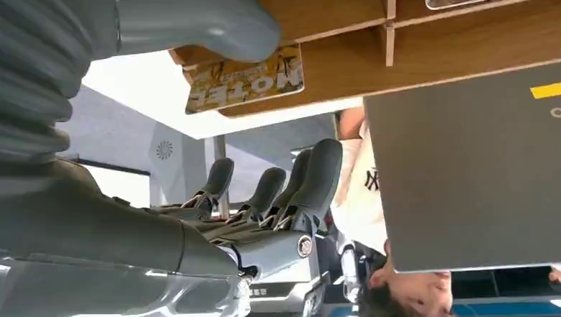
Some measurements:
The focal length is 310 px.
depth to the spot at (391, 28): 13.8 cm
camera-to-card located at (245, 78) distance: 14.1 cm
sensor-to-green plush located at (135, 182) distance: can't see any green plush
